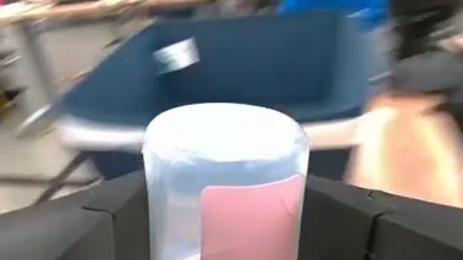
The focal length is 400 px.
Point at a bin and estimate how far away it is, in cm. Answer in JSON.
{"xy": [281, 62], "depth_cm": 55.1}
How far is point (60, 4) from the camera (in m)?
2.072
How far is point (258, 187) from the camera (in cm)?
8.2
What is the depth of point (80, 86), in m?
0.413
